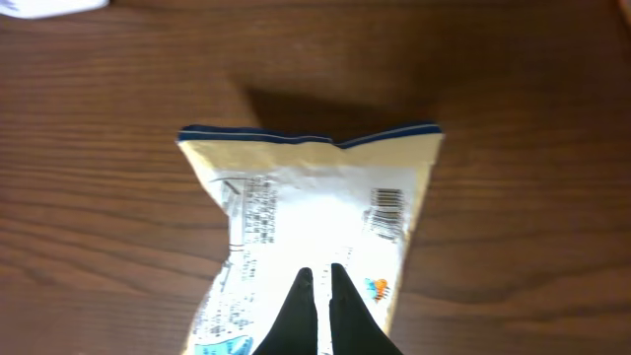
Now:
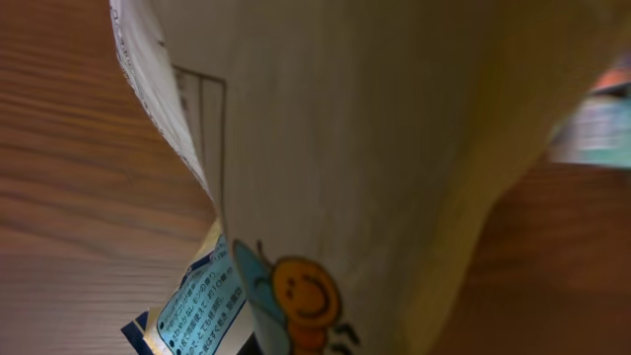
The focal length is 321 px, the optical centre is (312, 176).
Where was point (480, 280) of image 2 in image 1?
[551, 324]
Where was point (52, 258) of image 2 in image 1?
[111, 294]
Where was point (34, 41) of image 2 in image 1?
[71, 122]
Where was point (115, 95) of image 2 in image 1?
[130, 155]
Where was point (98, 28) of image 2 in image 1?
[108, 98]
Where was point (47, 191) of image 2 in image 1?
[99, 241]
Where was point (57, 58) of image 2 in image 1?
[87, 132]
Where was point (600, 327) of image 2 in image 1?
out of view
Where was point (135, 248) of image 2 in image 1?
[165, 286]
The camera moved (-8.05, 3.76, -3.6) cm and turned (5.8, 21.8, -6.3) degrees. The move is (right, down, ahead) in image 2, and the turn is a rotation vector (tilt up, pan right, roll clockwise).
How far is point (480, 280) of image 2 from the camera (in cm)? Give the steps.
In image 1: (551, 324)
Lens distortion: small
Corrected for the turn = (551, 324) rotated by (-5.8, -21.8, 6.3) degrees = (388, 353)
Shift in x = 388 - 480 = -92 px
Pixels from centre = 388 - 312 = 76 px
Depth = (focal length × move right - pixels from centre × move ahead) / shift = (321 × (-8.05) - 76 × (-3.6)) / (-92) = (-2584.05 - (-273.6)) / (-92) = -2310.45 / (-92) = 25.1 cm
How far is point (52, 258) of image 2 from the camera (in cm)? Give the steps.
In image 1: (111, 294)
Lens distortion: small
Corrected for the turn = (111, 294) rotated by (-5.8, -21.8, 6.3) degrees = (-174, 355)
Shift in x = -174 - 52 = -226 px
Pixels from centre = -174 - 312 = -486 px
Depth = (focal length × move right - pixels from centre × move ahead) / shift = (321 × (-8.05) - (-486) × (-3.6)) / (-226) = (-2584.05 - 1749.6) / (-226) = -4333.65 / (-226) = 19.2 cm
